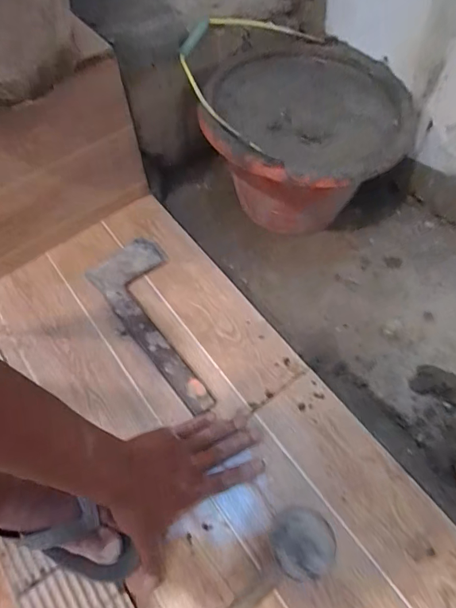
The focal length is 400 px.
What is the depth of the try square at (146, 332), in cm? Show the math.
Edges: (110, 256), (216, 403)
Real span ≈ 25.5 cm
Span in pixels = √((216 - 110)² + (403 - 256)²) = 181 px
Distance from the camera = focal length × real span / span in pixels = 400 × 25.5 / 181 = 56.4 cm
